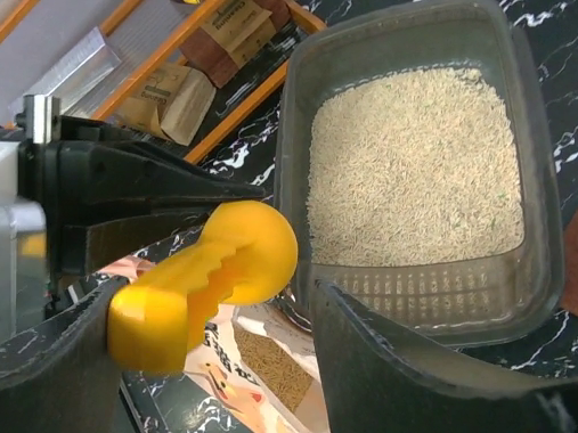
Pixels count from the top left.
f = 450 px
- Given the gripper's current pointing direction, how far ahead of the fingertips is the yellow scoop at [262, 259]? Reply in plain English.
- Something like 31 mm.
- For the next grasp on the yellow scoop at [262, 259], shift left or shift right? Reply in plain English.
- Pretty sure it's right.
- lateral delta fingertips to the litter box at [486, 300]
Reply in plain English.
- Probably 221 mm right.
